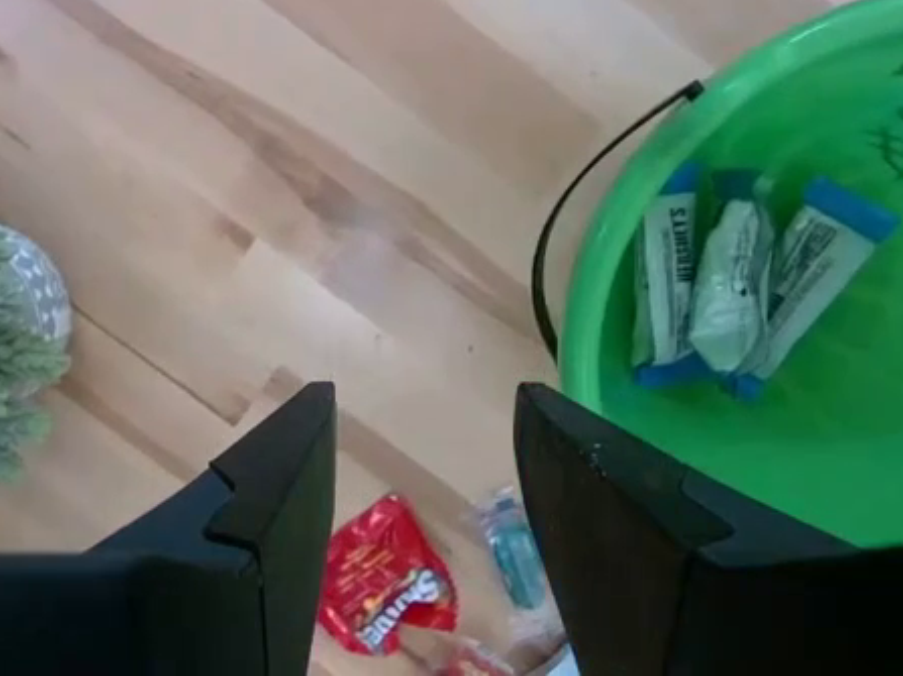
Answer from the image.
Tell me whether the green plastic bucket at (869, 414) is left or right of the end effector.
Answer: Right
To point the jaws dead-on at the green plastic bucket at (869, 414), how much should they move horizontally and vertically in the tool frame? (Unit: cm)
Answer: 17.1 cm right; 6.7 cm down
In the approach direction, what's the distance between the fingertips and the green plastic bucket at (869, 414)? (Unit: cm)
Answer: ~11.8 cm
